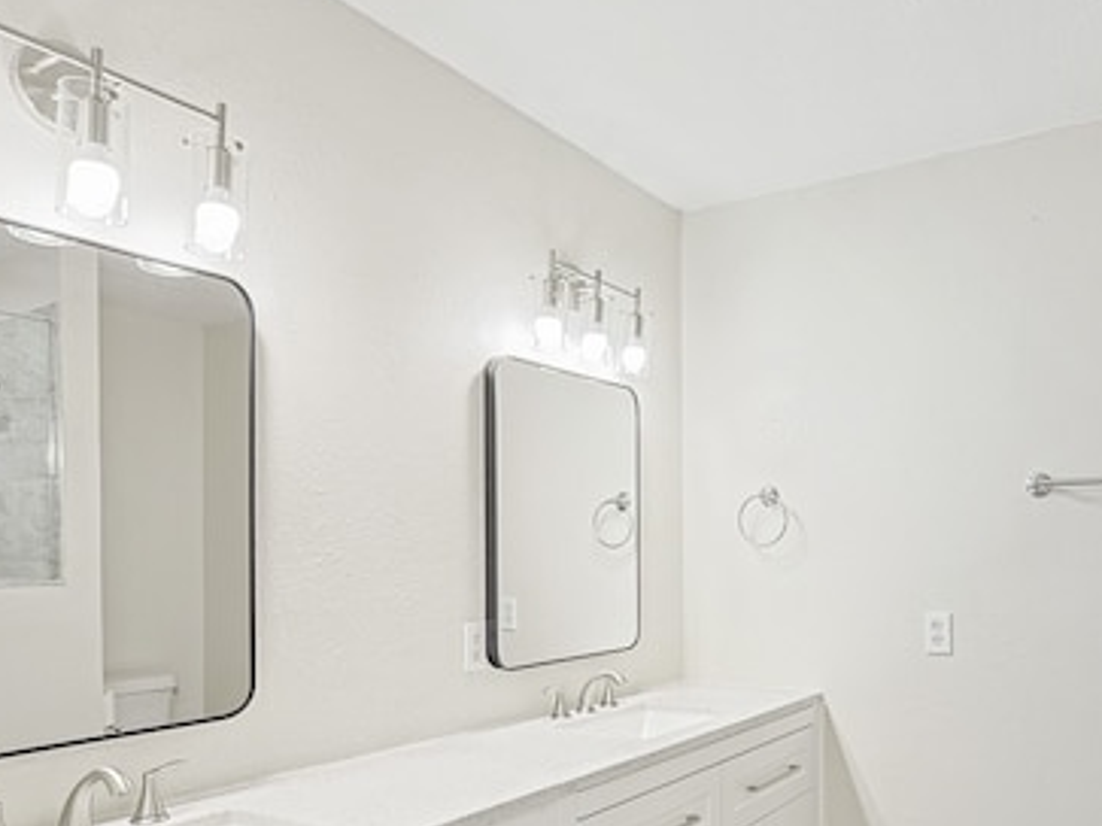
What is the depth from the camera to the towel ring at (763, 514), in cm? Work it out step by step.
Edges: (765, 485), (765, 551)
Actual span across the view ~ 20.2 cm
Span in pixels = 551 - 485 = 66 px
Focal length ~ 950 px
Depth = focal length * actual span / span in pixels = 950 * 20.2 / 66 = 290.8 cm
